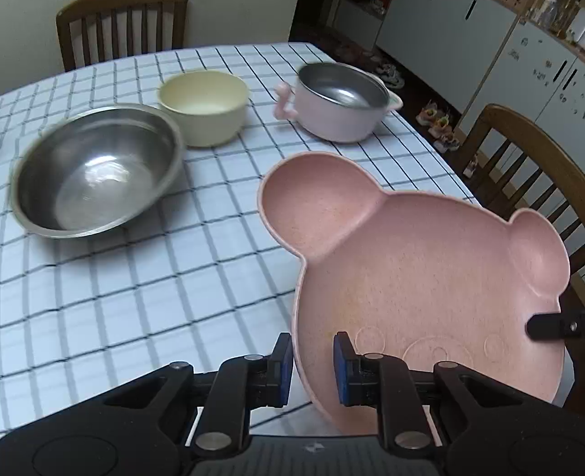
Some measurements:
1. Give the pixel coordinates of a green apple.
No green apple in view
2. Locate a checked tablecloth and estimate the distance from the camera (m).
(113, 284), 0.271 metres
3. Point to the steel bowl, then give the depth in m.
(94, 175), 0.340 metres
4. distance camera the pink bear-shaped plate near (426, 284)
Use m.
About 0.186 metres
5. What is the Euclidean distance between the spot at (370, 199) and the spot at (375, 236), in m?
About 0.021 metres
